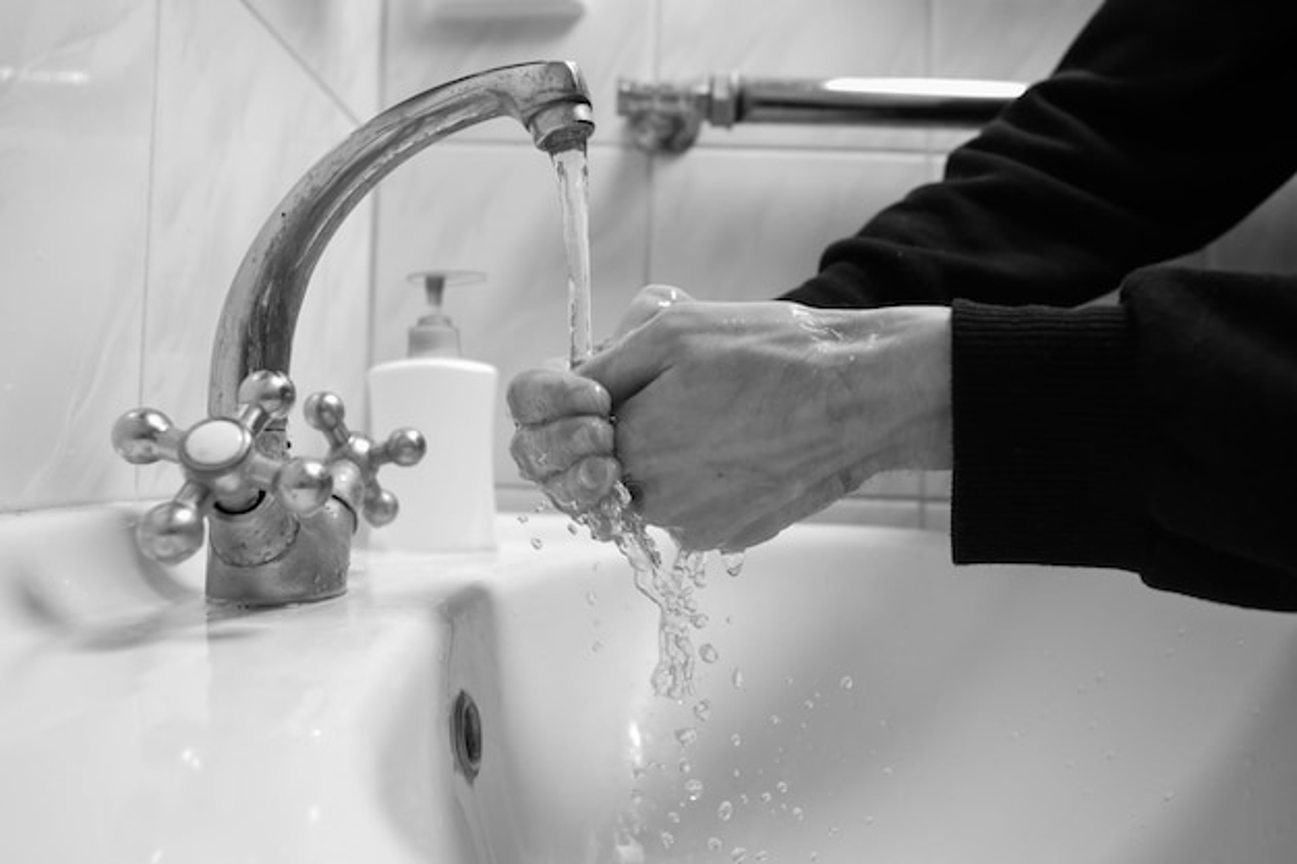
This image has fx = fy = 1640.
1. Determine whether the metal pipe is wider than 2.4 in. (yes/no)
no
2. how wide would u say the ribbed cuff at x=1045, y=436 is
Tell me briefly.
roughly 4.1 in
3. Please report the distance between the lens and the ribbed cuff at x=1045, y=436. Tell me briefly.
Approximately 26.2 in.
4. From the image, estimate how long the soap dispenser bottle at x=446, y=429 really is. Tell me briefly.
I'd guess 5.9 in.
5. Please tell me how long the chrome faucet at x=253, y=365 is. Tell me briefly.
It's 9.5 in long.
